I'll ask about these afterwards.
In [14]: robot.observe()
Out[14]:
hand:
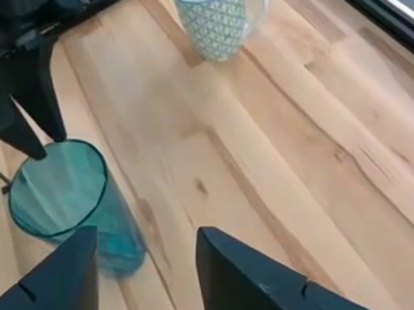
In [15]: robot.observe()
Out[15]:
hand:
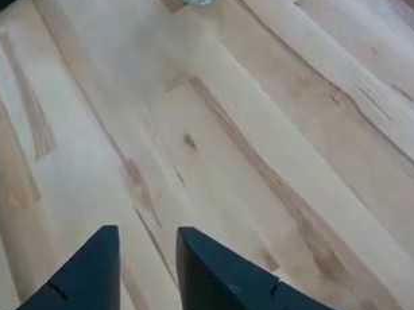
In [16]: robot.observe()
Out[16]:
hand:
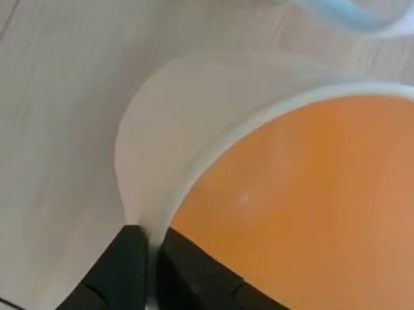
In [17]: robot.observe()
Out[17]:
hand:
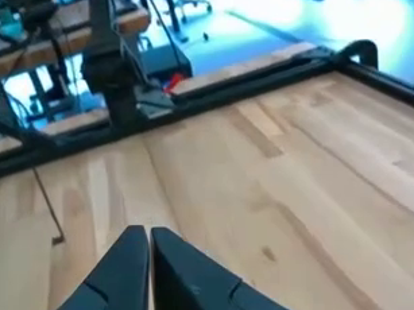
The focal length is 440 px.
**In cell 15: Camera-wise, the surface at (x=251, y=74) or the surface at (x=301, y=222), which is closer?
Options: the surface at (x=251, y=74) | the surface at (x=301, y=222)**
the surface at (x=301, y=222)

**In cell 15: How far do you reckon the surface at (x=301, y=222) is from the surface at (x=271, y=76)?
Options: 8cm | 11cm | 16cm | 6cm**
16cm

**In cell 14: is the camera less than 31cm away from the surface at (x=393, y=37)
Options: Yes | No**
No

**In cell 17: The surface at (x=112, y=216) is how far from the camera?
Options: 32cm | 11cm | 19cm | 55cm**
55cm

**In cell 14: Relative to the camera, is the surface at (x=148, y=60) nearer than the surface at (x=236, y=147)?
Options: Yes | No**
No

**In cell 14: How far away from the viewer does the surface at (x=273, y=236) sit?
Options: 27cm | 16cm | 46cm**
46cm

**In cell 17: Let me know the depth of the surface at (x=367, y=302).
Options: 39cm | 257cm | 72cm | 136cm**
39cm

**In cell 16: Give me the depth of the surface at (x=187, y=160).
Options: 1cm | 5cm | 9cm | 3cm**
9cm

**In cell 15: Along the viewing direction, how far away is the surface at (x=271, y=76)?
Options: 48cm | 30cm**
48cm

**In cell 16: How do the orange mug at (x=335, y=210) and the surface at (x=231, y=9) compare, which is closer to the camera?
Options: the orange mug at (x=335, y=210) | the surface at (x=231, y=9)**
the orange mug at (x=335, y=210)

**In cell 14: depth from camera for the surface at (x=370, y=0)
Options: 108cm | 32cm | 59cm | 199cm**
59cm

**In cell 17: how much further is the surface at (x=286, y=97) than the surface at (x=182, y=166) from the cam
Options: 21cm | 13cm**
13cm

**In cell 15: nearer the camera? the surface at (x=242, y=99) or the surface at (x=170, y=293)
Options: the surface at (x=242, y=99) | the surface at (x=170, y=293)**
the surface at (x=170, y=293)

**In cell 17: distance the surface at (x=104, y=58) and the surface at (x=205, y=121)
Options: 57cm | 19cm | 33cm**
19cm

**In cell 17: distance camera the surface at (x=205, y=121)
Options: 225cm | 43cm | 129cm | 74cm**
74cm

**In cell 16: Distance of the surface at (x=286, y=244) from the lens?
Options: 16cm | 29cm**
16cm

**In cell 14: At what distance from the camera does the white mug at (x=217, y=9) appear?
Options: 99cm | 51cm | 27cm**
51cm

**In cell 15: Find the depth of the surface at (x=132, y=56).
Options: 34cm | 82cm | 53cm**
53cm

